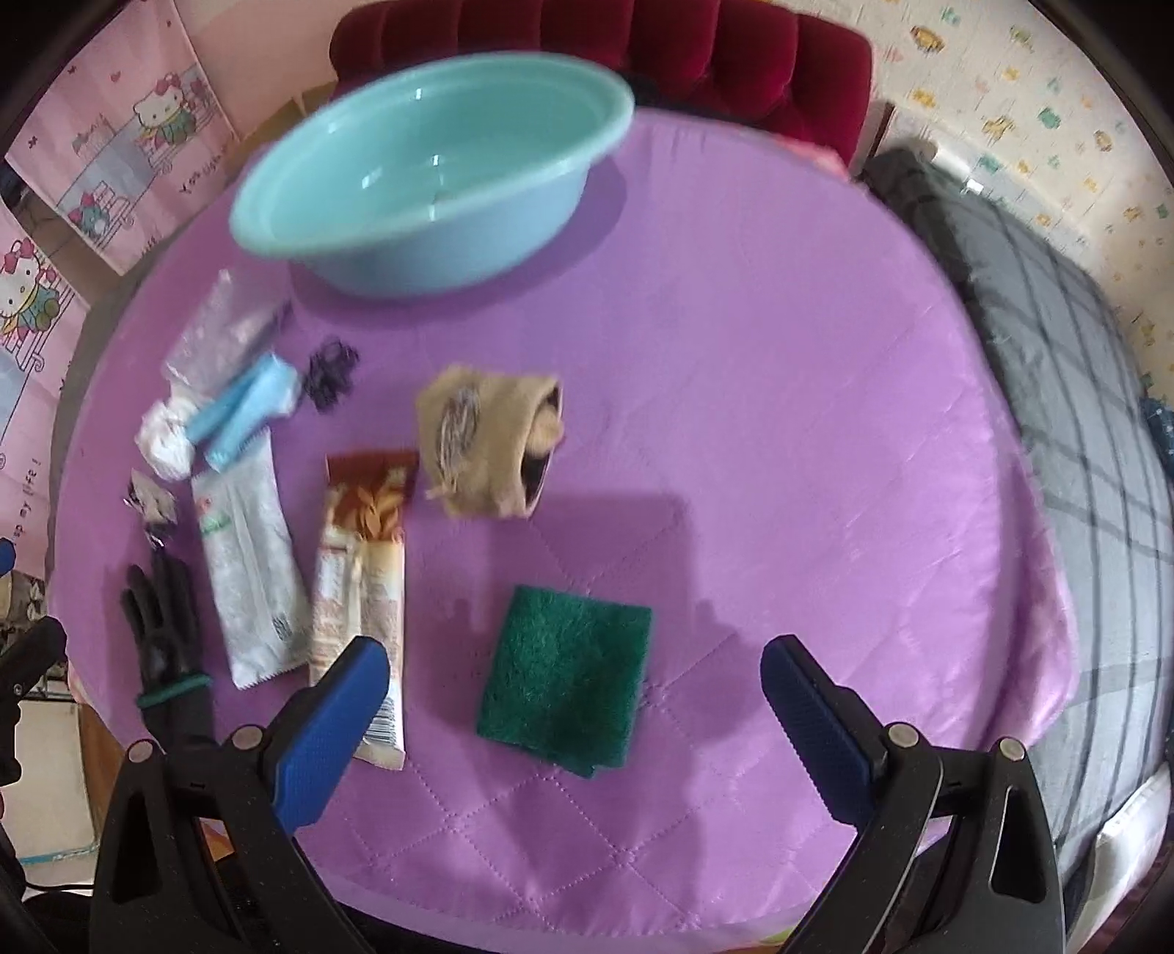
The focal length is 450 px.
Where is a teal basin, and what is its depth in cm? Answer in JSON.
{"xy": [433, 191], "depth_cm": 28.9}
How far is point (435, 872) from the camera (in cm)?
16.9
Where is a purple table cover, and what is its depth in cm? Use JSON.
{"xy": [770, 381], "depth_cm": 22.8}
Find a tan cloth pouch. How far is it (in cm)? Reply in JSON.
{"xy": [488, 440], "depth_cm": 18.7}
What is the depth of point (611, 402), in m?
0.23
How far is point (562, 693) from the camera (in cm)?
18.0
